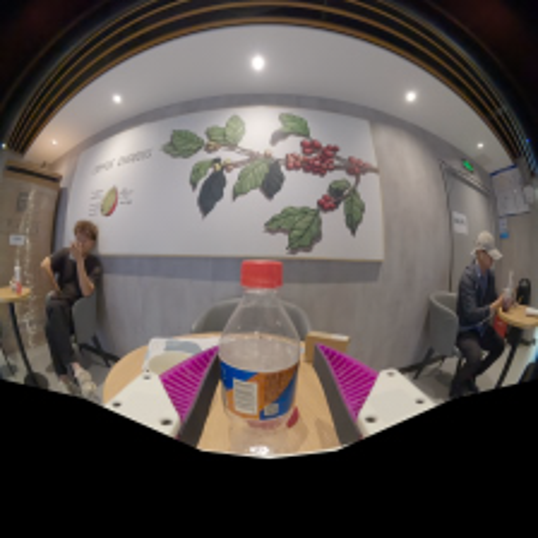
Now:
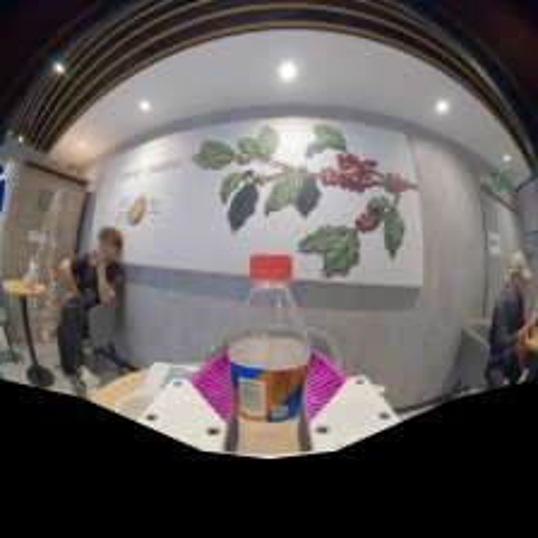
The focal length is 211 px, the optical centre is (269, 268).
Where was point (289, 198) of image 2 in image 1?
[255, 182]
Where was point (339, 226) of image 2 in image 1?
[302, 207]
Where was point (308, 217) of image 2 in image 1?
[273, 199]
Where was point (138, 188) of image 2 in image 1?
[109, 180]
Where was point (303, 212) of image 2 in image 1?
[268, 195]
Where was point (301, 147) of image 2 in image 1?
[266, 135]
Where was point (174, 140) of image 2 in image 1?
[143, 131]
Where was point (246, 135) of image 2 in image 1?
[213, 124]
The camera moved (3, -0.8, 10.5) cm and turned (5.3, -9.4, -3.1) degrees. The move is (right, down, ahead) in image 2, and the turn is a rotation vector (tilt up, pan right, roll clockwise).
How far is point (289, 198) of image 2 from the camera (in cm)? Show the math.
In image 1: (255, 182)
Lens distortion: small
Corrected for the turn = (255, 182) rotated by (-5.3, 9.4, 3.1) degrees = (294, 204)
Parallax in y = 204 - 198 = 6 px, too small to triangulate
Estimated depth ≈ 125.7 cm
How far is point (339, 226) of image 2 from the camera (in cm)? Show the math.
In image 1: (302, 207)
Lens distortion: small
Corrected for the turn = (302, 207) rotated by (-5.3, 9.4, 3.1) degrees = (340, 228)
Parallax in y = 228 - 226 = 2 px, too small to triangulate
Estimated depth ≈ 119.8 cm
